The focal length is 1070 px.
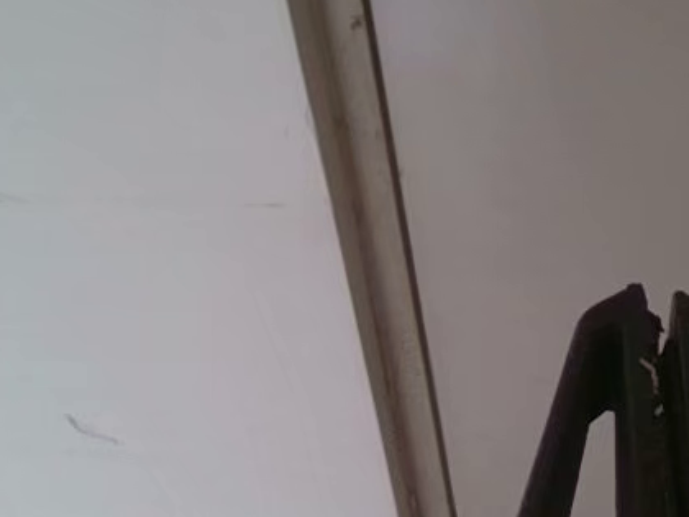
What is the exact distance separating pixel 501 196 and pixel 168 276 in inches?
8.69

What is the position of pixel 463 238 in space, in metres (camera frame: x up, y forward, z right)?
(0.013, 0.678, 0.077)

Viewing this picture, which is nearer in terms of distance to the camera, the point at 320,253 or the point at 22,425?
the point at 320,253

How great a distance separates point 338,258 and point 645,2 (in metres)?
0.239

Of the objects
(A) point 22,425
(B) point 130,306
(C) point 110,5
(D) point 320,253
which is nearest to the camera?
(C) point 110,5

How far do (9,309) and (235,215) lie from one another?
7.62 inches

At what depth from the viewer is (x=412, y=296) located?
0.717 meters

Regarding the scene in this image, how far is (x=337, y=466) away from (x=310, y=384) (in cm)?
8.2

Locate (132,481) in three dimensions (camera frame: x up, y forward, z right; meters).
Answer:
(-0.173, 0.859, -0.159)

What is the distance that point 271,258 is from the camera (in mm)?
689

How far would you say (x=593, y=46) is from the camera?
1.899 ft

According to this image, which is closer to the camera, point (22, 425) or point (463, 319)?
point (463, 319)

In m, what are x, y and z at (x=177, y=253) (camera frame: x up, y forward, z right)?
(0.002, 0.707, -0.099)

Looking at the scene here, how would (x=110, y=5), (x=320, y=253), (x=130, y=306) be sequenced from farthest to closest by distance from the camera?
(x=130, y=306) → (x=320, y=253) → (x=110, y=5)

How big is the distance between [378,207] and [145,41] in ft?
0.530

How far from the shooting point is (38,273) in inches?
29.42

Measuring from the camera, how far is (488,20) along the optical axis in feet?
1.931

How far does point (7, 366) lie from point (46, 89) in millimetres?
241

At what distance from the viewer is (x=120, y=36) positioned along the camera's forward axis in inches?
24.55

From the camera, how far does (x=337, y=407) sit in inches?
29.67

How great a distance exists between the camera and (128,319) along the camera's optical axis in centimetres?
75.2

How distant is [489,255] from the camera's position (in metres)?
0.679

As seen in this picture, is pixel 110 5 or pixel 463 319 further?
pixel 463 319
